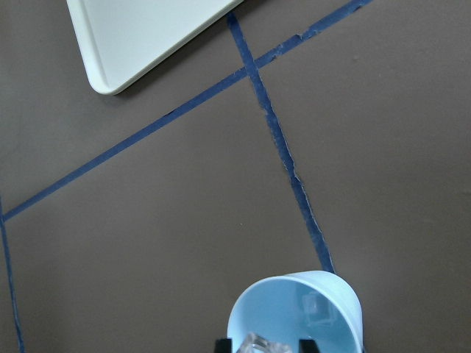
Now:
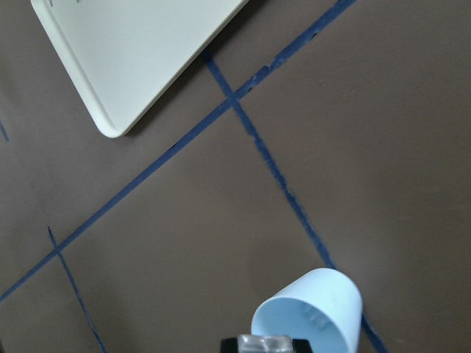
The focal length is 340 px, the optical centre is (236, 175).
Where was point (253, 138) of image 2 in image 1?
[266, 112]
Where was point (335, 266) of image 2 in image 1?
[334, 271]
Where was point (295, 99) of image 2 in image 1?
[323, 73]
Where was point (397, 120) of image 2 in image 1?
[437, 106]
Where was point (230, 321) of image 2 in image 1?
[191, 329]
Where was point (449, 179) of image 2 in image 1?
out of view
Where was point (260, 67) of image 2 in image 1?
[289, 36]
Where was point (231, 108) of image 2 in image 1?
[247, 77]
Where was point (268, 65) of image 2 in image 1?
[300, 35]
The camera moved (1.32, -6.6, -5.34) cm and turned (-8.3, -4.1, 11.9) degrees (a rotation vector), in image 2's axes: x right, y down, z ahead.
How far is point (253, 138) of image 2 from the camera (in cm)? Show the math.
Same point in image 1: (266, 112)
Lens distortion: small
Without the rotation = (266, 112) rotated by (8.3, 4.1, -11.9) degrees = (273, 51)
Parallax in y = 51 - 138 = -87 px
Pixels from centre = 51 - 175 = -124 px
Depth = (focal length * move down - pixels from centre * move ahead) / parallax = (340 * (-6.6) - (-124) * (-5.34)) / (-87) = (-2244 - 662.16) / (-87) = -2906.16 / (-87) = 33.4 cm
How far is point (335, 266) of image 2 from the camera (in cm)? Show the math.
Same point in image 1: (334, 271)
Lens distortion: small
Without the rotation = (334, 271) rotated by (8.3, 4.1, -11.9) degrees = (371, 197)
Parallax in y = 197 - 266 = -69 px
Pixels from centre = 197 - 175 = 22 px
Depth = (focal length * move down - pixels from centre * move ahead) / parallax = (340 * (-6.6) - 22 * (-5.34)) / (-69) = (-2244 - (-117.48)) / (-69) = -2126.52 / (-69) = 30.8 cm
